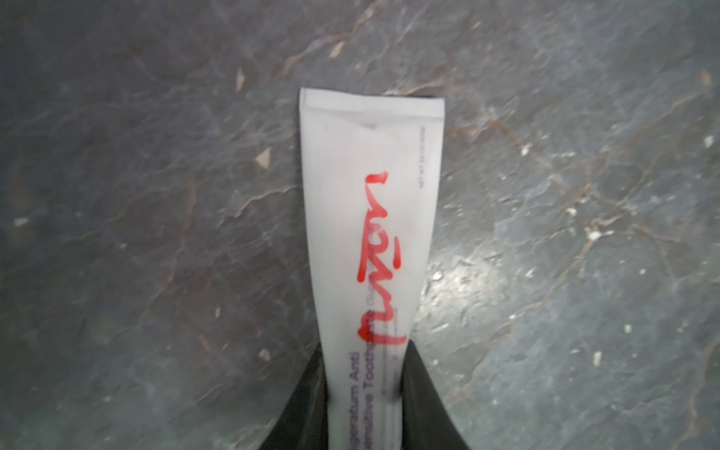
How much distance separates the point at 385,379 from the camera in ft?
0.261

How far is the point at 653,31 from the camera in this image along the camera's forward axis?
0.326 feet

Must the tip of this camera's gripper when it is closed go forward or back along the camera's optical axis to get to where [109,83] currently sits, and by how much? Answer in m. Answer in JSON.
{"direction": "back", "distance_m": 0.018}

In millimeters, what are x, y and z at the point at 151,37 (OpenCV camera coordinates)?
(-65, -52, 77)

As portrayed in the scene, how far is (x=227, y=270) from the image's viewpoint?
87 mm

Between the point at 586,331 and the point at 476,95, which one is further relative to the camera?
the point at 586,331

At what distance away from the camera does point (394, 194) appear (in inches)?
3.34

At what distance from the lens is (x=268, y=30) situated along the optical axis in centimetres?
8.1

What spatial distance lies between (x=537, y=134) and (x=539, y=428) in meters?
0.125

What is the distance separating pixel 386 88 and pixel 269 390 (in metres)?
0.114

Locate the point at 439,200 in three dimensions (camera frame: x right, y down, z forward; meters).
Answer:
(0.030, -0.007, 0.096)

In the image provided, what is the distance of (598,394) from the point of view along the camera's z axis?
0.390ft

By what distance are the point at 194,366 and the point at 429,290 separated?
91 millimetres

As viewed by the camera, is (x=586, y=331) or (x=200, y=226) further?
(x=586, y=331)

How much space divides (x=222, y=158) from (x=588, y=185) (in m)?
0.142

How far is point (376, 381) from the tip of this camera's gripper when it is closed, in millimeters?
17

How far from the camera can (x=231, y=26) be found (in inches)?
3.13

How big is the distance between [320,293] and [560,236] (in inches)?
3.95

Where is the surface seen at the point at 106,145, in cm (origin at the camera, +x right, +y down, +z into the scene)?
(-8.0, -2.2, 7.8)

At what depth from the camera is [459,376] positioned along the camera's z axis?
107mm

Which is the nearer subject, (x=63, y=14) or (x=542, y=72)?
(x=63, y=14)

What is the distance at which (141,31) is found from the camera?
3.01 inches

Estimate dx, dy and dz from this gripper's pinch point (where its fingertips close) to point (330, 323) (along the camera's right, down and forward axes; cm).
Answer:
(-1.0, -1.9, -1.4)

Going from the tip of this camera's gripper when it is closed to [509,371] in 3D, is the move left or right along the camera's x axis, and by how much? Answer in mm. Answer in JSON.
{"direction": "right", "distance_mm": 65}
